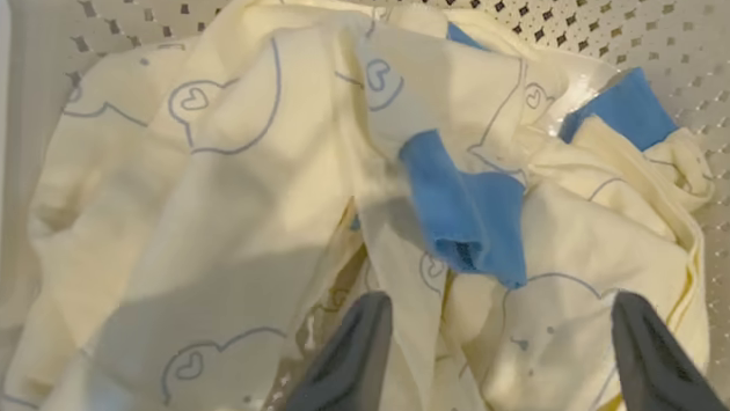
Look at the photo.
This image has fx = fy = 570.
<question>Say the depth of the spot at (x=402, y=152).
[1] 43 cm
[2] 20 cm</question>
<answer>[2] 20 cm</answer>
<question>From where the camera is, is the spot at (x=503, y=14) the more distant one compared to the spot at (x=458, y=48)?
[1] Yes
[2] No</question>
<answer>[1] Yes</answer>
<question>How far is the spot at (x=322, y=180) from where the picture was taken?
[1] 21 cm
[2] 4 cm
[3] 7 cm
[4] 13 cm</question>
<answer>[1] 21 cm</answer>
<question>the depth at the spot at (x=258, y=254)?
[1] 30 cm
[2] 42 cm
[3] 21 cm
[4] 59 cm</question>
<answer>[3] 21 cm</answer>
